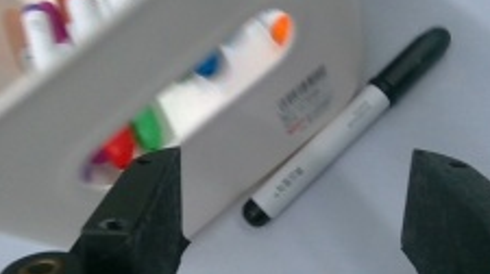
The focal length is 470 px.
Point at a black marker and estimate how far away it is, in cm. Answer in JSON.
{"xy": [347, 125], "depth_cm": 22.3}
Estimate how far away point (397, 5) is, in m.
0.254
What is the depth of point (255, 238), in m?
0.227
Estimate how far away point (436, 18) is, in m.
0.244
